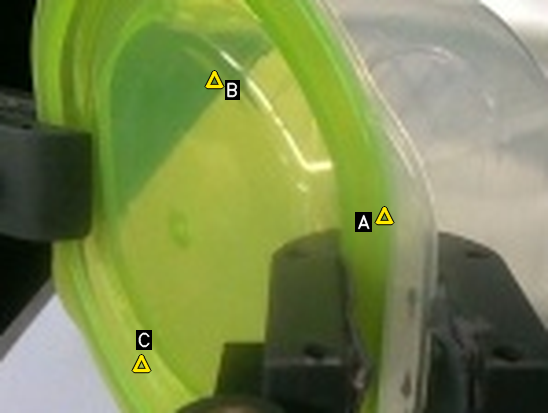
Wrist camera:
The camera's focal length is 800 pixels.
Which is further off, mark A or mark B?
mark B
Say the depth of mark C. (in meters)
0.175 m
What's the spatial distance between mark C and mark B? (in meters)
0.071 m
